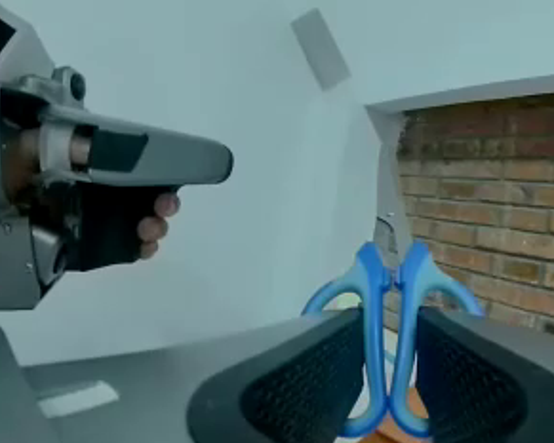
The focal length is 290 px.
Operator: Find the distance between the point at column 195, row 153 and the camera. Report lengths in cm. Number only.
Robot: 17.2
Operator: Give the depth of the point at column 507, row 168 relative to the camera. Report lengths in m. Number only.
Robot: 0.503
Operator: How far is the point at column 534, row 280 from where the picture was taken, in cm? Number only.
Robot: 44.9
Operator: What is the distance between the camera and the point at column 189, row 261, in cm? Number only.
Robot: 75.4
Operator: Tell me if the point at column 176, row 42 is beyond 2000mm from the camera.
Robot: Nope
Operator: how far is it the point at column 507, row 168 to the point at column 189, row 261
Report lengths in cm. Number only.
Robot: 80.3
